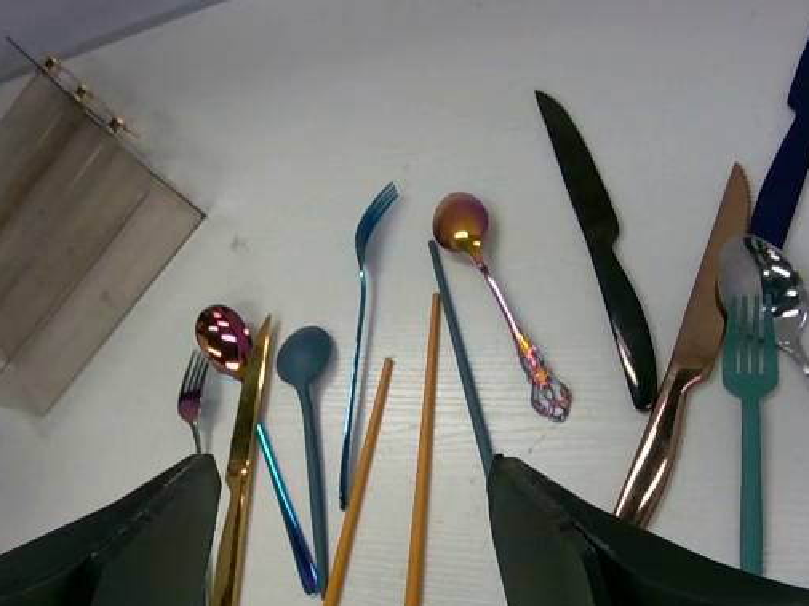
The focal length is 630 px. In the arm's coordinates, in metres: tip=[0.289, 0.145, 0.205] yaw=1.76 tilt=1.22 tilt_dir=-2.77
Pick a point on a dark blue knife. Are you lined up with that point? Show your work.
Dark blue knife: at (803, 112)
Going straight down, the gripper lands at: (534, 535)
Gap right in the image ≈ 0.156 m
Gap up in the image ≈ 0.202 m
Image right, in the arm's axes = (cos(yaw), sin(yaw)) = (cos(1.76), sin(1.76)) = (-0.188, 0.982)
Image up, in the arm's axes = (-sin(yaw), cos(yaw)) = (-0.982, -0.188)
Move = gap right × image right + gap up × image up = 0.156 × (-0.188, 0.982) + 0.202 × (-0.982, -0.188) = (-0.228, 0.115) m
New position = tip + move = (0.289, 0.145) + (-0.228, 0.115) = (0.061, 0.260) m
Length of the move = √((-0.228)² + 0.115²) = 0.255 m
Lined up (within 0.02 m)? 0.255 ≥ 0.02, so no
